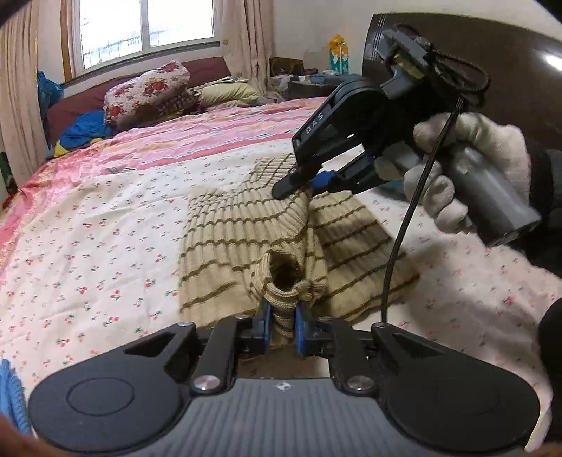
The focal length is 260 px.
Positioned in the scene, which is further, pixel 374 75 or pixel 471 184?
pixel 374 75

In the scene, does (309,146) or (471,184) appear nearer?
(471,184)

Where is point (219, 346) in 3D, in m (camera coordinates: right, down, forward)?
(-0.021, 0.033, 0.078)

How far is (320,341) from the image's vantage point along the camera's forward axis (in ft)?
0.31

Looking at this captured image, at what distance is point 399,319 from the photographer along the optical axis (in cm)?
24.3

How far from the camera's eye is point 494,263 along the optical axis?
0.29 m

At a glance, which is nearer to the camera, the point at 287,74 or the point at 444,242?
the point at 444,242

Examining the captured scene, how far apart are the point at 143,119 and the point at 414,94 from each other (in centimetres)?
171.4

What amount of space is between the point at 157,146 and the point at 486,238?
2.656 feet

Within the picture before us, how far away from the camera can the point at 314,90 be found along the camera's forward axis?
155.6 cm

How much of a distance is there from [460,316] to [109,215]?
1.795 feet

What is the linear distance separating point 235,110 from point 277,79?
1168mm

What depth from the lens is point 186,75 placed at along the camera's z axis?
53.34 inches

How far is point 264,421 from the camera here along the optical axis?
47 mm

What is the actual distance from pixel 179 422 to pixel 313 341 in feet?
0.20

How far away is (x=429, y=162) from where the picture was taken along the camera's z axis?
140 millimetres

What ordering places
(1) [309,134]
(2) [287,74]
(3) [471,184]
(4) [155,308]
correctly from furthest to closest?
(2) [287,74]
(4) [155,308]
(1) [309,134]
(3) [471,184]

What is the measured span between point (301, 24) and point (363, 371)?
2714 mm

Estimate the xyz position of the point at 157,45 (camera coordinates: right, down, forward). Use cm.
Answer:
(-112.7, -177.8, 164.2)

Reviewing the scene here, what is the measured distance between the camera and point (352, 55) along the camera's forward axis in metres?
1.59

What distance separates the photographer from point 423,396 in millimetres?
49

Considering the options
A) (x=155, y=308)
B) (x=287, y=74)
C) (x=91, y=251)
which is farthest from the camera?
(x=287, y=74)

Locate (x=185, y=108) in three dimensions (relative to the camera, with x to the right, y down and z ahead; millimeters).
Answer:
(-669, -927, 1534)
